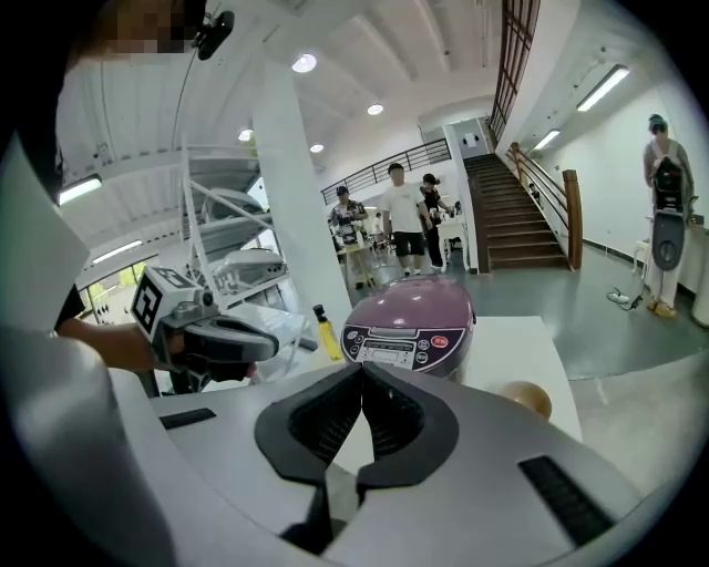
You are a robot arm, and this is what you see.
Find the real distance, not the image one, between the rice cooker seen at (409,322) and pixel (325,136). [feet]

~28.3 feet

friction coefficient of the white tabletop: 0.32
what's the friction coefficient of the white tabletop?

it's 0.32

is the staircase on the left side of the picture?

no, the staircase is toward the right.

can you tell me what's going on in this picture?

a gripper points at a purple rice cooker on a white table, with people standing around a big white room with a staircase behind it.

